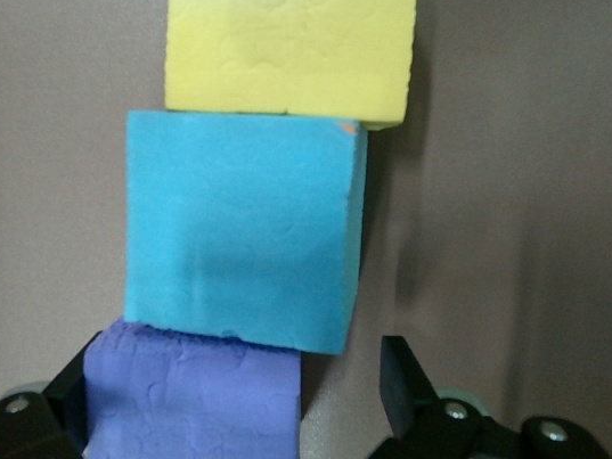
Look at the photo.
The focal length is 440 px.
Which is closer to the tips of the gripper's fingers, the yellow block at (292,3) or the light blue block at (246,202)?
The light blue block.
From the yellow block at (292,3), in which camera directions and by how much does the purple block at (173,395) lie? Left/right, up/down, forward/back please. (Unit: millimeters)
31 mm to the left, 102 mm down and 8 mm forward.
